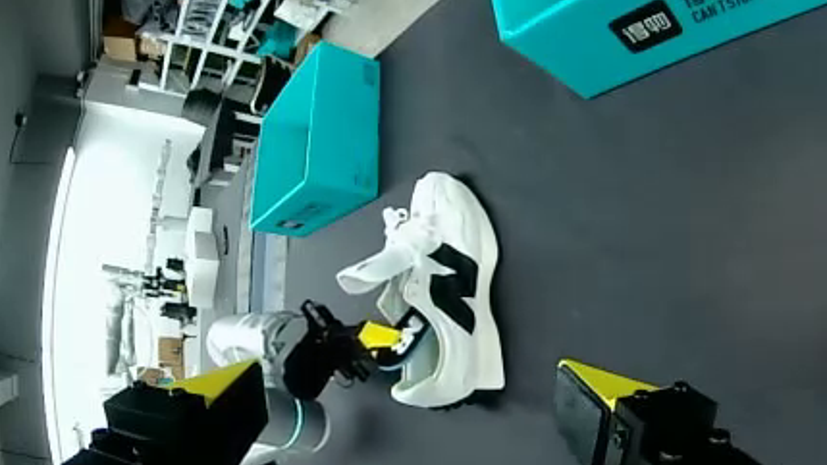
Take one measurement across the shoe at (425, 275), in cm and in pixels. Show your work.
Physical span ≈ 23.5 cm
Edge pixels: (394, 208), (478, 389)
Span in the image = sqrt((478 - 394)^2 + (389 - 208)^2) = 200 px
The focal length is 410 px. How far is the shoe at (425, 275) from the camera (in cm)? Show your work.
Depth = focal length * physical span / span in the image = 410 * 23.5 / 200 = 48.2 cm
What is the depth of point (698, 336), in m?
0.27
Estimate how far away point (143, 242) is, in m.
3.79
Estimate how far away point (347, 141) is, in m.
0.70
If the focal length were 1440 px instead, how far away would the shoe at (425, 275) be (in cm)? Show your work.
Depth = focal length * physical span / span in the image = 1440 * 23.5 / 200 = 169.2 cm
